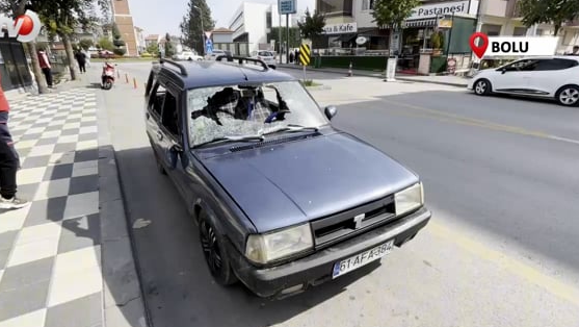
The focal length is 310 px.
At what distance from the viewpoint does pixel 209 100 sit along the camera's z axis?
3.20 metres

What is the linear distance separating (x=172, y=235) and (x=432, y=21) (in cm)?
2769

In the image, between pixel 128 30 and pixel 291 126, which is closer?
pixel 291 126

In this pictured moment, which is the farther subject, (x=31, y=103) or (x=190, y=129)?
(x=31, y=103)

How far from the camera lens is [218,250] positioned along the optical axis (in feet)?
8.19

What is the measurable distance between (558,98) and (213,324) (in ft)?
45.2

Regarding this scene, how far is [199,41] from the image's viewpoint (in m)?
71.6

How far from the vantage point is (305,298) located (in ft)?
8.32

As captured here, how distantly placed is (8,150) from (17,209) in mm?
763

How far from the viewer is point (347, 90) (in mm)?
15527

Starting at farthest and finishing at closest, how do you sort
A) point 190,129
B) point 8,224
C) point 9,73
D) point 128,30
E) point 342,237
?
point 128,30
point 9,73
point 8,224
point 190,129
point 342,237

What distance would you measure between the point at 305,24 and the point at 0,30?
85.6 feet

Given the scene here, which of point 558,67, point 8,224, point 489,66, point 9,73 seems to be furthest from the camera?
point 489,66

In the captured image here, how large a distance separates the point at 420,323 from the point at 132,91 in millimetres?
16145

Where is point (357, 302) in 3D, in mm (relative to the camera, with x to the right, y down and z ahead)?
(538, 1104, 2481)

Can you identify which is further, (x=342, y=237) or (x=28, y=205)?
(x=28, y=205)

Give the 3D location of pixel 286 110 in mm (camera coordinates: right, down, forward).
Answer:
(-34, -574, 3414)

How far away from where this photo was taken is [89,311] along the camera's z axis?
2.38m

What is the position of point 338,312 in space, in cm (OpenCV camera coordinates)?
(37, 114, 239)

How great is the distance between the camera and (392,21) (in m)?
21.8

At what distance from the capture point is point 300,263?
6.64 feet

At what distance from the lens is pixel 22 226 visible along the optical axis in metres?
3.56

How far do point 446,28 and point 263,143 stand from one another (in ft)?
77.9
